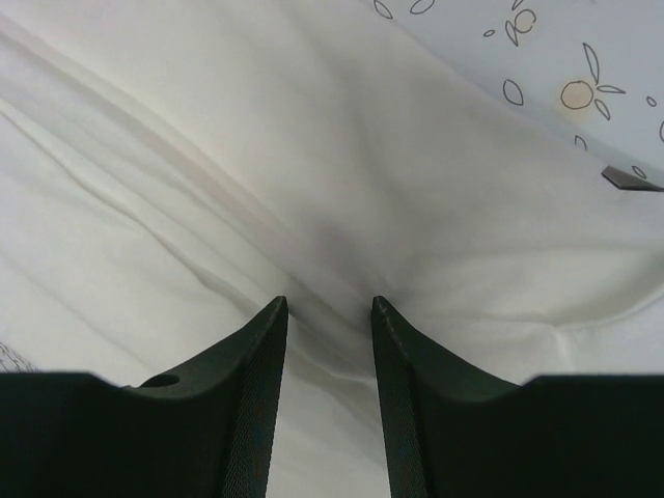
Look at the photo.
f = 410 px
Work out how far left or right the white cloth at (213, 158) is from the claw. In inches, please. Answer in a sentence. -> For the fingers to line up with the white cloth at (213, 158), the hand should shift 1.8 inches left.
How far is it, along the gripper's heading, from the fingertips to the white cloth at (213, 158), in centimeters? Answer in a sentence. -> The gripper's remaining advance to be level with the white cloth at (213, 158) is 4.9 centimeters.
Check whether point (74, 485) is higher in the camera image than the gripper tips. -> No.
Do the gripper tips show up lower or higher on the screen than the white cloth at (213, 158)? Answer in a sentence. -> In the photo, the gripper tips appear lower than the white cloth at (213, 158).
